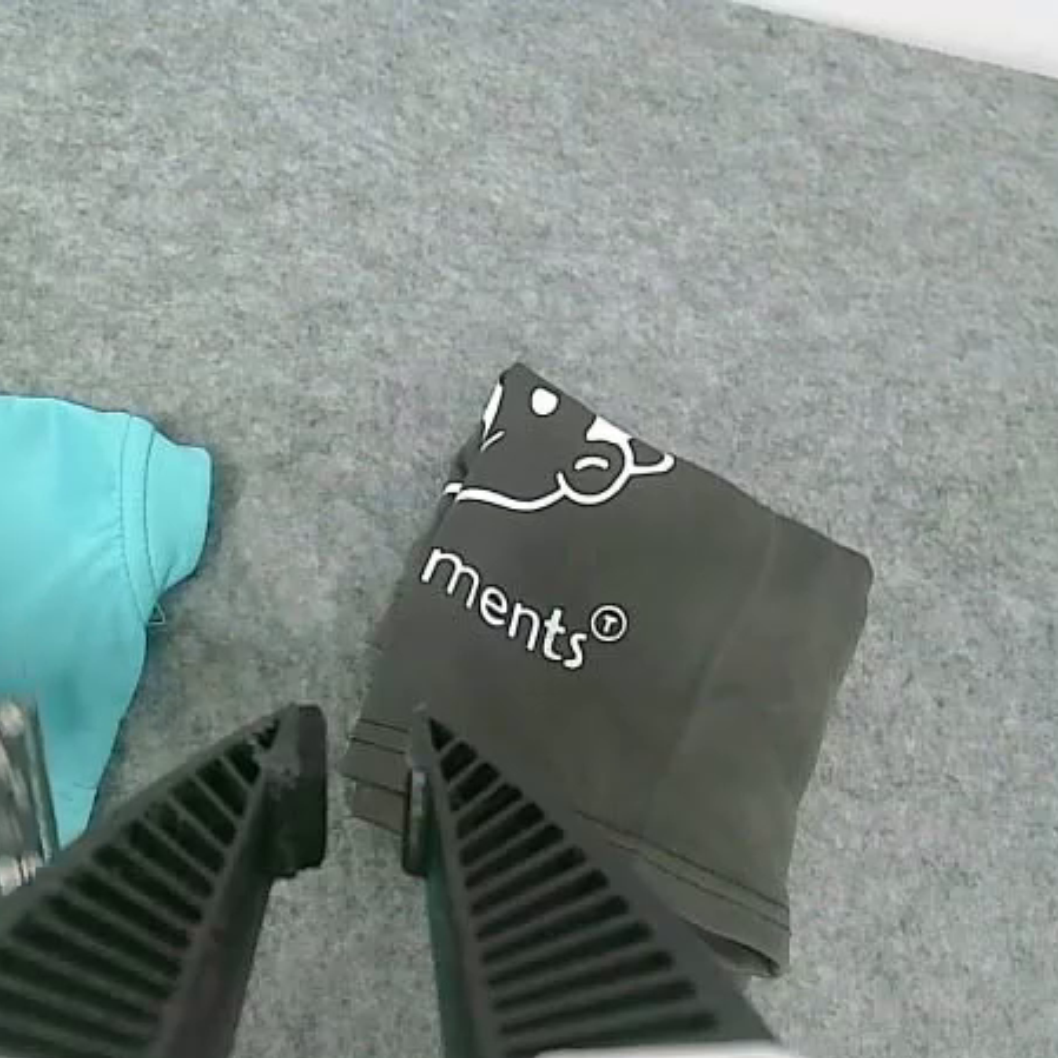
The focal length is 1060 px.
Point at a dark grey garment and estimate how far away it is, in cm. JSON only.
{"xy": [606, 613], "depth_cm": 36.1}
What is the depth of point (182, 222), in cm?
39.1
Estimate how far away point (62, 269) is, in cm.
37.3
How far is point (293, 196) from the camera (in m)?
0.406
